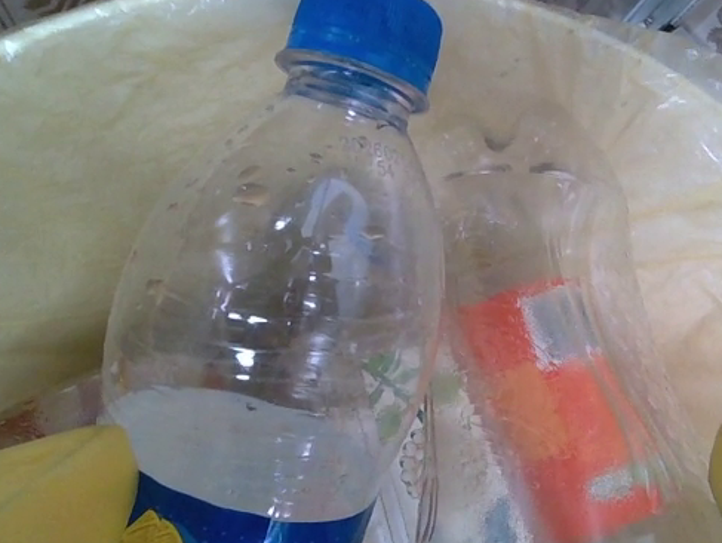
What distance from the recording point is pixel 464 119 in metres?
0.17

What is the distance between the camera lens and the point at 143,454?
99mm

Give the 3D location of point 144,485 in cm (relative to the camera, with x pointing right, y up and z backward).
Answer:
(-3.5, -3.5, -9.8)

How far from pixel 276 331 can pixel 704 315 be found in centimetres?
14.1

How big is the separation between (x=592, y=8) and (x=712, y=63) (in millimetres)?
387

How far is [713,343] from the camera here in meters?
0.17

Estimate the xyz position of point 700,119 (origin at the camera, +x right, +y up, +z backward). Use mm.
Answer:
(84, 38, -135)

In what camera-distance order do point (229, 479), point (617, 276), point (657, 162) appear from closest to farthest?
point (229, 479) → point (657, 162) → point (617, 276)

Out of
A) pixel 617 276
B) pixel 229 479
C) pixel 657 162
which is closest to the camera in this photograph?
pixel 229 479

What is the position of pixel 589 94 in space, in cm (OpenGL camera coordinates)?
(6.0, 4.7, -14.6)

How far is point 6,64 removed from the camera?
103 mm

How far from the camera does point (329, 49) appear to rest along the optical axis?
0.10m

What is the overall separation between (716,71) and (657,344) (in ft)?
0.31

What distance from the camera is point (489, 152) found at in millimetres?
174

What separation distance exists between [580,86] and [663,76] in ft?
0.07

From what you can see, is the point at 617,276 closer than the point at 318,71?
No

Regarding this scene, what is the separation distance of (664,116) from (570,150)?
0.03m

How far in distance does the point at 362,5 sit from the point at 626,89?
0.253 ft

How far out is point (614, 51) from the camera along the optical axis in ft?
0.43

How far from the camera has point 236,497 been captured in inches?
3.69

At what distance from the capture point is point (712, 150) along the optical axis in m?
0.14
